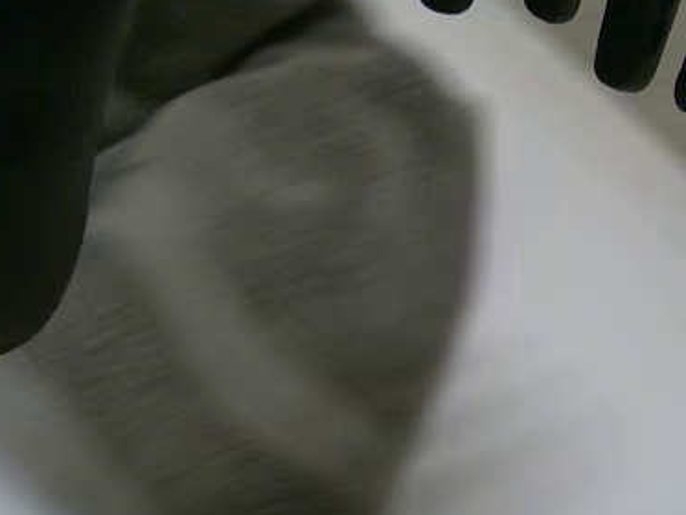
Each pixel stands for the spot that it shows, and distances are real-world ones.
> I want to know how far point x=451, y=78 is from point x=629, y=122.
My estimate is 19cm.
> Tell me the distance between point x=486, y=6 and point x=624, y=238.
That's roughly 34cm.
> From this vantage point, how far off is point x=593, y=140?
That's 64cm.
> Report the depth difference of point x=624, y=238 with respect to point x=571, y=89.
I'd say -14cm.
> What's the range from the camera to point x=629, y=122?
Roughly 69cm from the viewpoint.
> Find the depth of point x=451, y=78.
Estimated at 64cm.
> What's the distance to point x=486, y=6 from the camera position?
I'd estimate 77cm.
